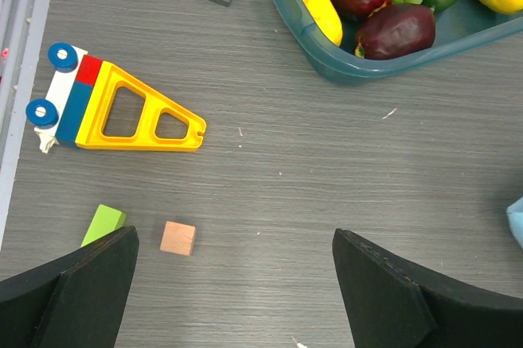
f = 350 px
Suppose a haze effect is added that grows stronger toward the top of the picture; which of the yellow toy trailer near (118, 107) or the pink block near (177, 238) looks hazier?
The yellow toy trailer.
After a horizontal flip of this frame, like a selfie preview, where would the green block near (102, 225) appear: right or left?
Right.
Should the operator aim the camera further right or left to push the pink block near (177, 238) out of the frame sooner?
Right.
